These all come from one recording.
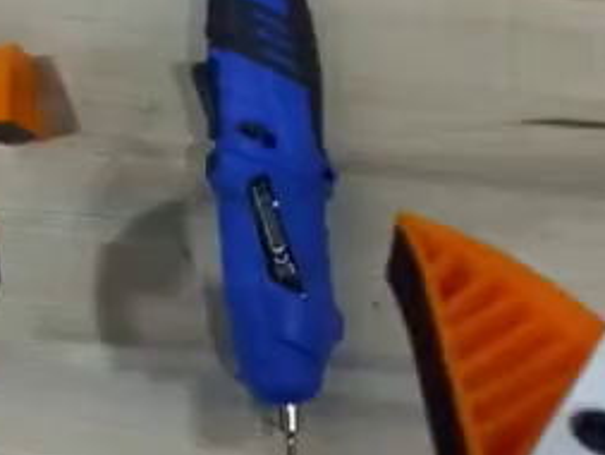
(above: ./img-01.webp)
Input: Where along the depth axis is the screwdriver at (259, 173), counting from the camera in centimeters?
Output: Approximately 37.2 cm.
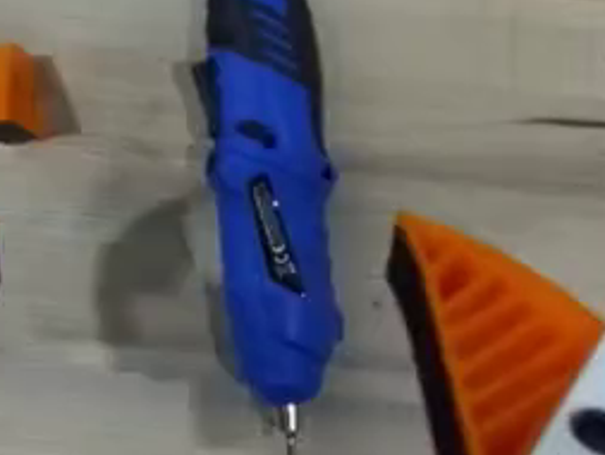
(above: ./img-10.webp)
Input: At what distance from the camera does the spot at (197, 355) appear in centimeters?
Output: Approximately 41.0 cm.
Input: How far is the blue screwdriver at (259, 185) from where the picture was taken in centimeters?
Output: Approximately 37.1 cm.
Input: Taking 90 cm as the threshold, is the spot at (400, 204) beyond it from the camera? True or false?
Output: False.
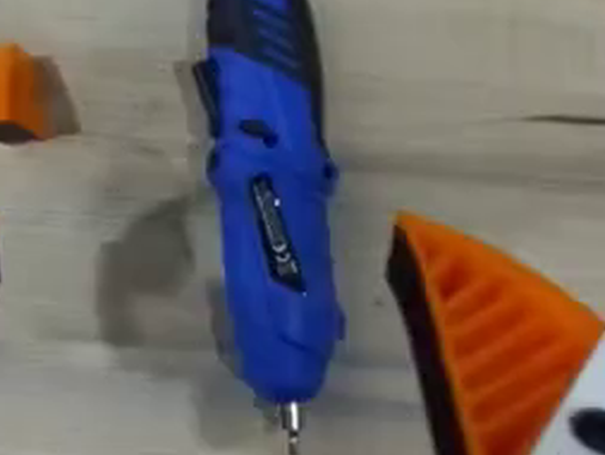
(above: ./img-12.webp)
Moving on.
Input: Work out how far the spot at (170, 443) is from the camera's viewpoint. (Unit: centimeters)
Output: Approximately 41.0 cm.
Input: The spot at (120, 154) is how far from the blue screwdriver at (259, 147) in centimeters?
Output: Approximately 7.3 cm.
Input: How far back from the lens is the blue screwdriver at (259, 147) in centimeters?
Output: Approximately 37.3 cm.
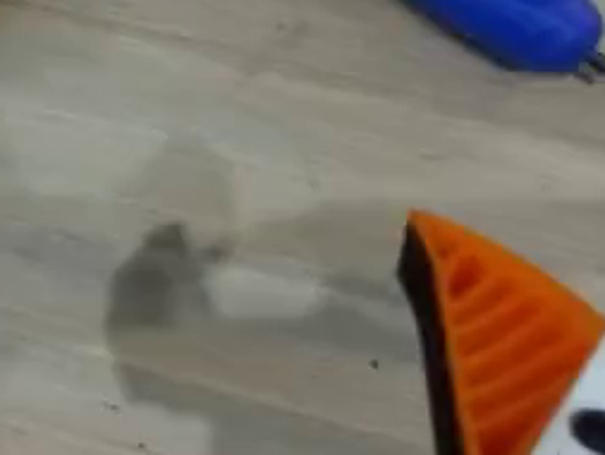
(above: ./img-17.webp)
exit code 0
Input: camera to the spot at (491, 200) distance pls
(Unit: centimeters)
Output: Approximately 41.4 cm.
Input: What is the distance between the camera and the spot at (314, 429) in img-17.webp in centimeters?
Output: Approximately 41.0 cm.
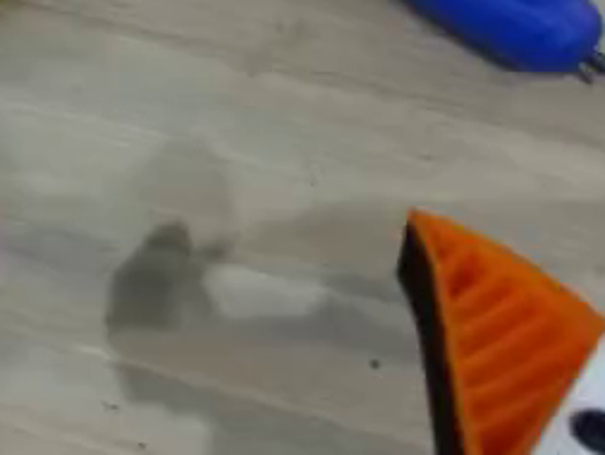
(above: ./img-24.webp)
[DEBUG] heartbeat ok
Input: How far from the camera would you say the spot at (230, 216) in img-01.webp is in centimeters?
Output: Approximately 37.7 cm.
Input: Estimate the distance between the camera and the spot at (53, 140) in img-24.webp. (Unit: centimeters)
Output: Approximately 39.7 cm.
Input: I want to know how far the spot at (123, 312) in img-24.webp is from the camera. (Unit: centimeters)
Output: Approximately 40.1 cm.
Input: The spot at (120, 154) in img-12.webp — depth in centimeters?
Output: Approximately 40.3 cm.
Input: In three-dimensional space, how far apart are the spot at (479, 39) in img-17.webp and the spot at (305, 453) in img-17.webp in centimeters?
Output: Approximately 20.0 cm.
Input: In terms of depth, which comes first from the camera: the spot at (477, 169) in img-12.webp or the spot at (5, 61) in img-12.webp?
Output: The spot at (5, 61) in img-12.webp.
